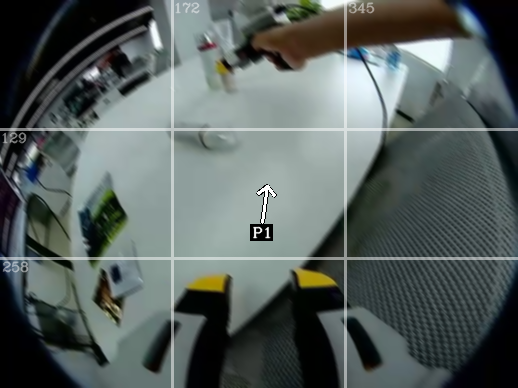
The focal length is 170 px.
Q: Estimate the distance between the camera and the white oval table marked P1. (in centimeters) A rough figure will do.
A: 19
